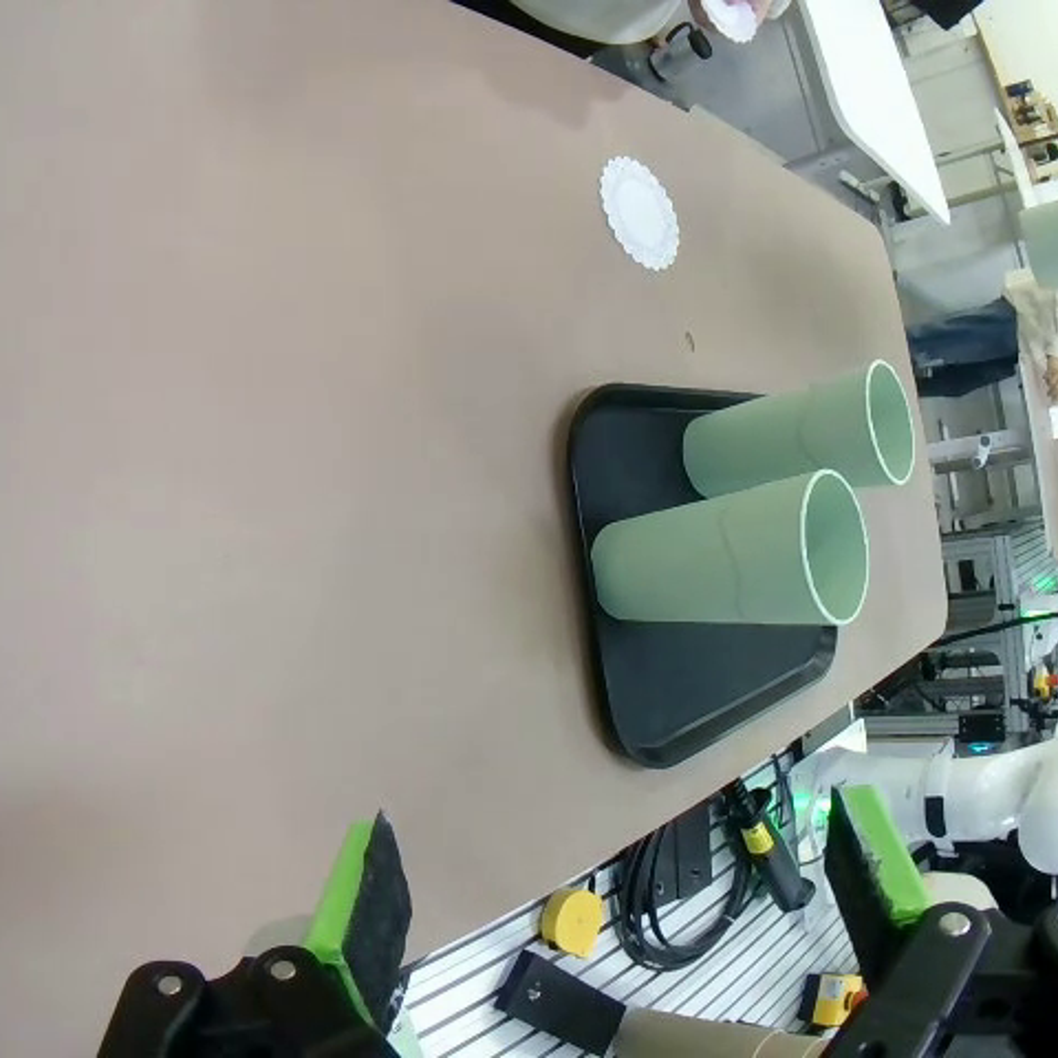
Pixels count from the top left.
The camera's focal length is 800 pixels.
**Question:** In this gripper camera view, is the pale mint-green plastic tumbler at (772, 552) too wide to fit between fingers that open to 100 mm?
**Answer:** no

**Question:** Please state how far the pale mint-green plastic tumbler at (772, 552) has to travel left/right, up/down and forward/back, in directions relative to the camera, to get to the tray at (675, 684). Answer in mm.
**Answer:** left 39 mm; down 99 mm; forward 156 mm

